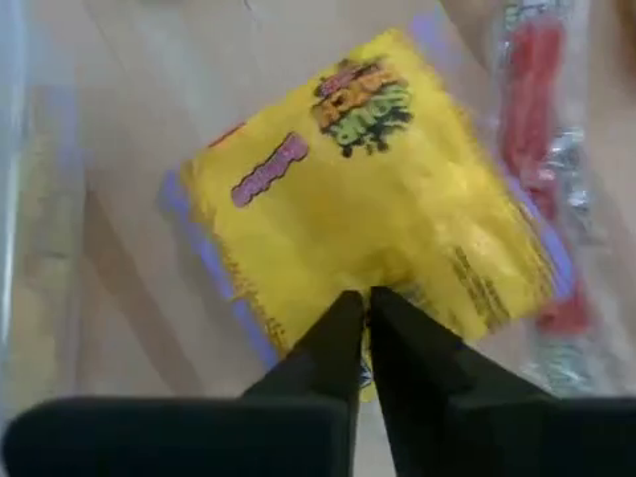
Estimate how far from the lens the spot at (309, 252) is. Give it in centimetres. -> 10.9 centimetres
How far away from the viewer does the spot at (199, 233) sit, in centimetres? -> 11.3 centimetres
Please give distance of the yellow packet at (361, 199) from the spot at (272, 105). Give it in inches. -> 1.3 inches
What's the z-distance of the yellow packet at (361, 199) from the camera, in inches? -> 4.2 inches
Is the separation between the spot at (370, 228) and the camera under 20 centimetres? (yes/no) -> yes
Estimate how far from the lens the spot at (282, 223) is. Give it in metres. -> 0.109 metres
